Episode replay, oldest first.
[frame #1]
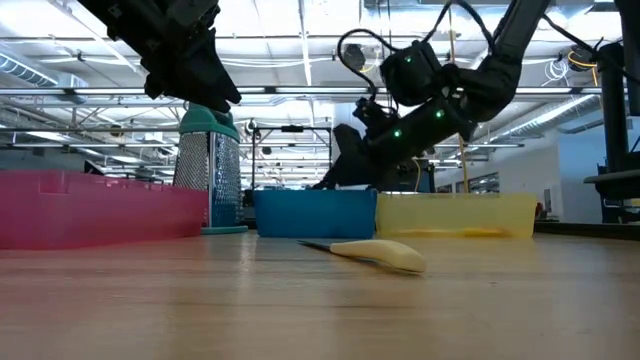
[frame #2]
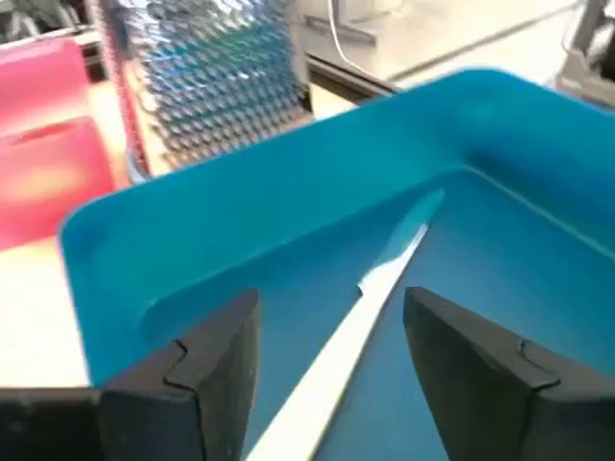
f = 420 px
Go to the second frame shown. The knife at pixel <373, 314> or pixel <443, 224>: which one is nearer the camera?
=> The knife at pixel <373, 314>.
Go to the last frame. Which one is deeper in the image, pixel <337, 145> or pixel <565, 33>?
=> Pixel <565, 33>.
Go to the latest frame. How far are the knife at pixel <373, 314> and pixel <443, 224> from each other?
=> 8.3 cm.
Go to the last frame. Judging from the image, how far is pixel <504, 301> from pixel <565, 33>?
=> 307.5 cm.
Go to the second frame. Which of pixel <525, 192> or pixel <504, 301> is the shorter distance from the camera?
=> Pixel <504, 301>.
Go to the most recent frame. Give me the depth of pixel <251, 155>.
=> 20.2 cm.
